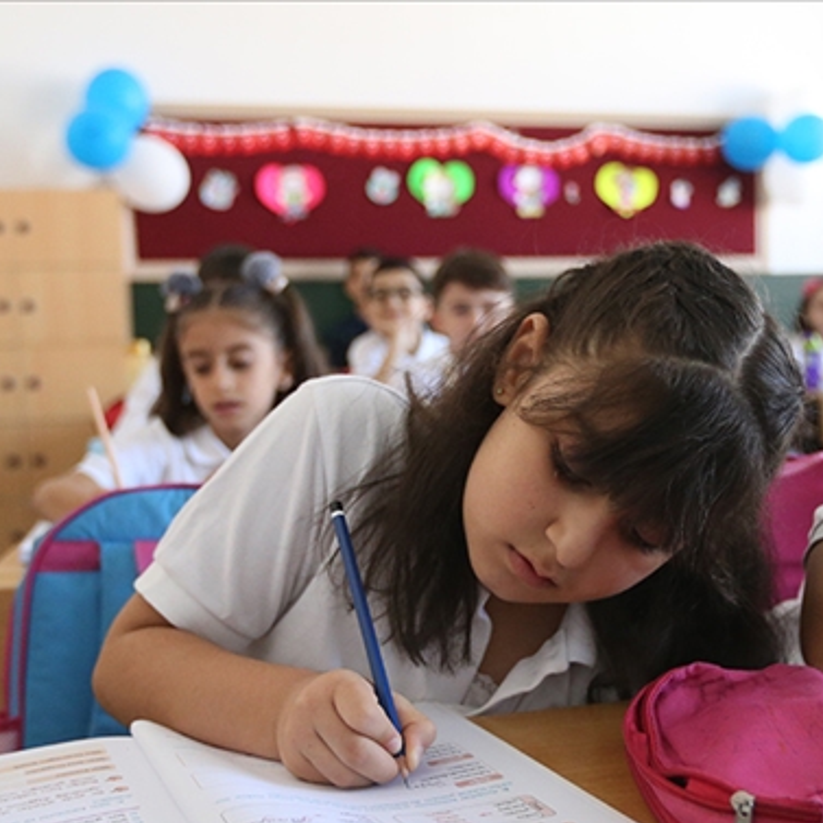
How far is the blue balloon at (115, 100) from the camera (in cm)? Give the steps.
Edges: (89, 80), (151, 109)
Actual span ≈ 27.2 cm
Span in pixels = √((151 - 89)² + (109 - 80)²) = 68 px
Focal length ≈ 1210 px
Depth = focal length · actual span / span in pixels = 1210 · 27.2 / 68 = 484.0 cm
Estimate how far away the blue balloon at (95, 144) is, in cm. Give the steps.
Edges: (65, 129), (129, 153)
Actual span ≈ 26.8 cm
Span in pixels = √((129 - 65)² + (153 - 129)²) = 68 px
Depth = focal length · actual span / span in pixels = 1210 · 26.8 / 68 = 476.9 cm
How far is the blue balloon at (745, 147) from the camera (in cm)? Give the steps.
Edges: (719, 144), (779, 144)
Actual span ≈ 27.8 cm
Span in pixels = 779 - 719 = 60 px
Depth = focal length · actual span / span in pixels = 1210 · 27.8 / 60 = 560.6 cm
